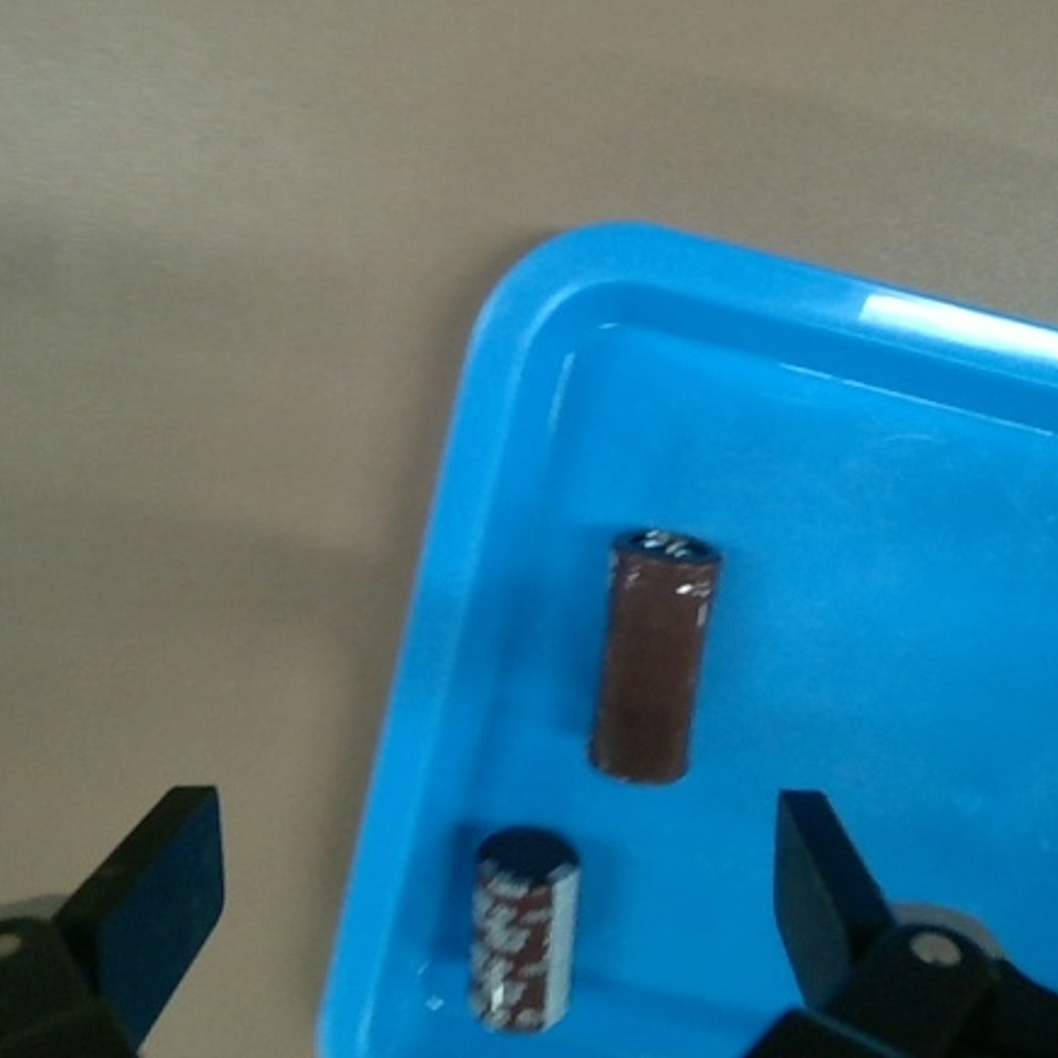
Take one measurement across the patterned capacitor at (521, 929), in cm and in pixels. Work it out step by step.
Actual size ≈ 2.8 cm
Opposite edges: (472, 925), (574, 935)
Size in the image = √((574 - 472)² + (935 - 925)²) = 102 px
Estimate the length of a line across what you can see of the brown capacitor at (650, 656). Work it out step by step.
Actual size ≈ 2.5 cm
Opposite edges: (603, 651), (702, 663)
Size in the image = √((702 - 603)² + (663 - 651)²) = 100 px
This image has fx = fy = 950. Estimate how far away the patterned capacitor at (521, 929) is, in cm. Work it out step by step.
Depth = focal length × actual size / size in the image = 950 × 2.8 / 102 = 26.1 cm
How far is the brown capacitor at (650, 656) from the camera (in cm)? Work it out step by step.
Depth = focal length × actual size / size in the image = 950 × 2.5 / 100 = 23.8 cm
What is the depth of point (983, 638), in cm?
26.2
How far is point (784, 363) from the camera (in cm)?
24.9
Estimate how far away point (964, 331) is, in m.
0.22
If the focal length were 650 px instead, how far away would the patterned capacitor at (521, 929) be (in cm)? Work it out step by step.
Depth = focal length × actual size / size in the image = 650 × 2.8 / 102 = 17.8 cm
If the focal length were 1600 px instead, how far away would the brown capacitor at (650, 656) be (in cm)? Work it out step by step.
Depth = focal length × actual size / size in the image = 1600 × 2.5 / 100 = 40.0 cm
